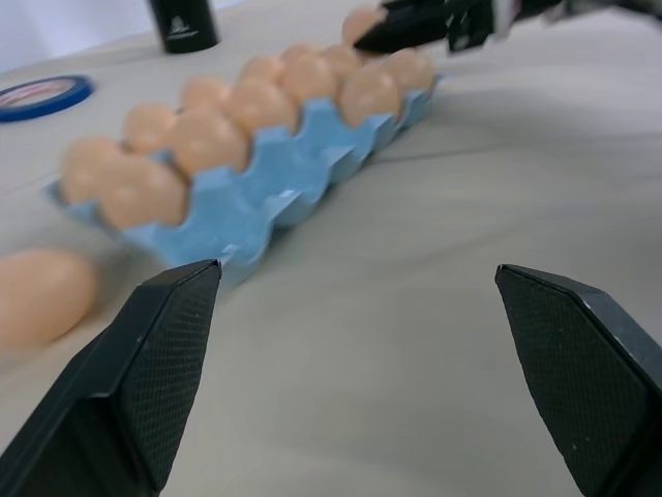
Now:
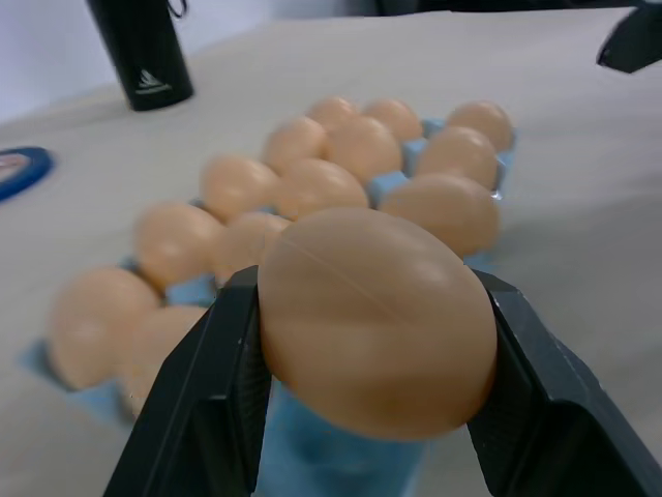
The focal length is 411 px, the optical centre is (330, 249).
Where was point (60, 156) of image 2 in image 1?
[99, 84]
